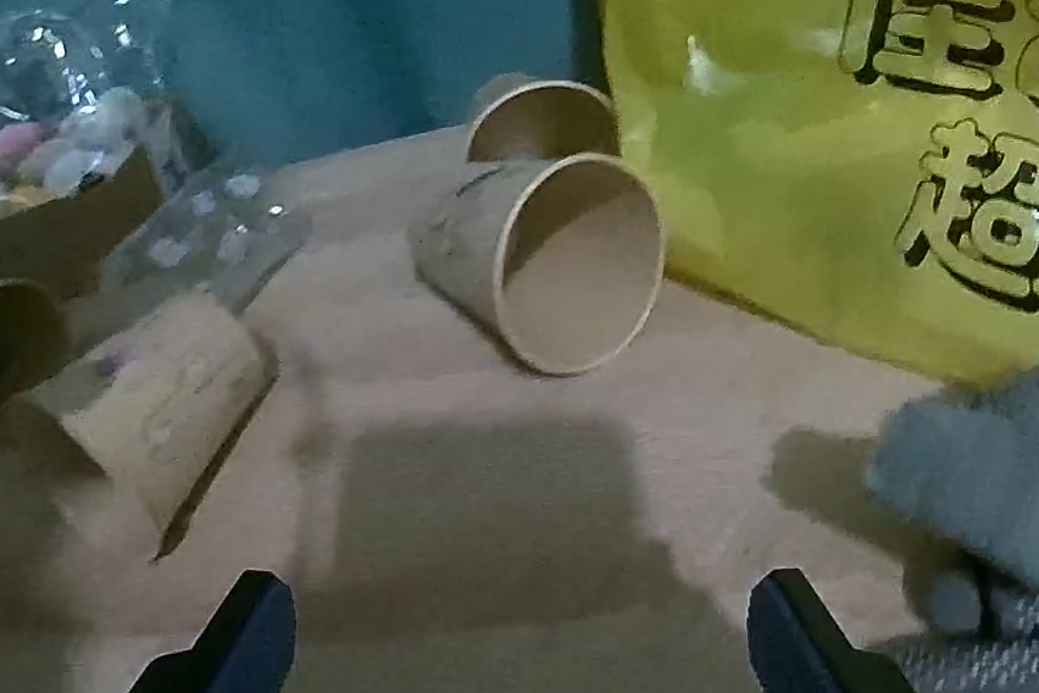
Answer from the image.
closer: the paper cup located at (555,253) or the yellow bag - the yellow bag
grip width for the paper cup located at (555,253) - 3 inches
